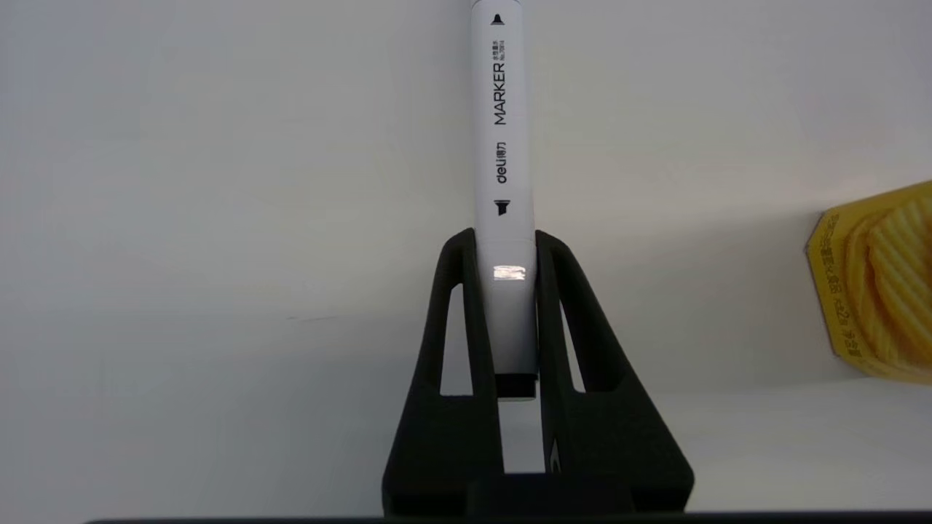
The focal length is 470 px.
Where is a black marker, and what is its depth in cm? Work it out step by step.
Location: (501, 131)
Edge pixels: (476, 199), (532, 197)
Size in pixels = sqrt((532 - 476)^2 + (199 - 197)^2) = 56 px
True size: about 1.4 cm
Depth = focal length * true size / size in pixels = 470 * 1.4 / 56 = 11.8 cm
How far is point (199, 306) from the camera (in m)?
0.155
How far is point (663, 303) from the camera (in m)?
0.166
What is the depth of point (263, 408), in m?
0.153
